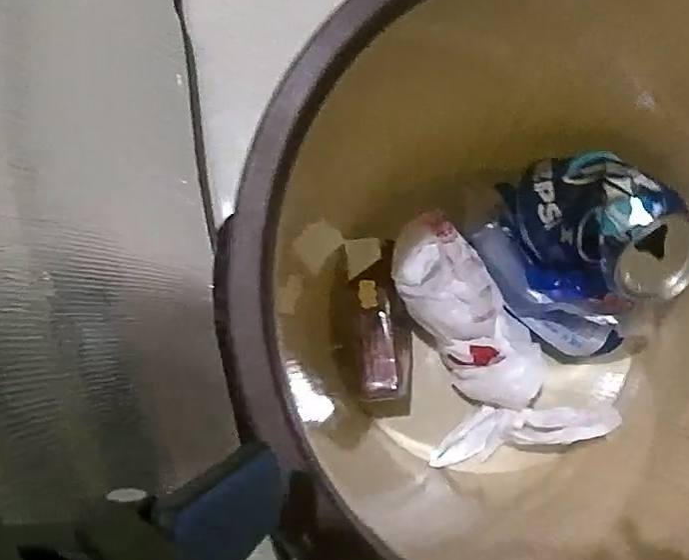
**Quick check: how far is the point at [396, 413] from the point at [624, 346]? Use m.**
Close to 0.143 m.

**hey which is further back, the point at [164, 147] or the point at [573, 150]**
I'd go with the point at [164, 147].

**The point at [396, 413] is how far from the camera? Use m.**
That's 0.445 m.

